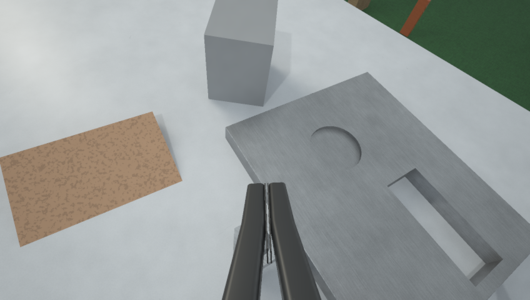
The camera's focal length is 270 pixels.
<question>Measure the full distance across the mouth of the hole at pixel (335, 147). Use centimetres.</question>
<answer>4.8 cm</answer>
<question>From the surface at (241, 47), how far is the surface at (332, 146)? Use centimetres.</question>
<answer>11.8 cm</answer>
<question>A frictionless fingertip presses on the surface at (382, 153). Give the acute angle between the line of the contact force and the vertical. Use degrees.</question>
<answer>0°</answer>
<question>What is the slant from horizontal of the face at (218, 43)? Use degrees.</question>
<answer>90°</answer>
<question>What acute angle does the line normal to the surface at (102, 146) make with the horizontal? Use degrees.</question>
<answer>79°</answer>
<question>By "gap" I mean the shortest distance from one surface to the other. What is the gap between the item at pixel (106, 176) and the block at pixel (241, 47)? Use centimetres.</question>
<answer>5.6 cm</answer>
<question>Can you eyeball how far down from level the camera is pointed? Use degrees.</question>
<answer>56°</answer>
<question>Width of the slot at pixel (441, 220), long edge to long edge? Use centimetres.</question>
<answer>3.7 cm</answer>
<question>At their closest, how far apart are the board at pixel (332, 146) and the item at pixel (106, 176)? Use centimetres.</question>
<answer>5.1 cm</answer>
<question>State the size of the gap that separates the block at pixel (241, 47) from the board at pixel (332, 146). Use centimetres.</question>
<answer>1.8 cm</answer>
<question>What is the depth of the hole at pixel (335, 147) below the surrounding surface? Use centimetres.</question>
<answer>0.4 cm</answer>
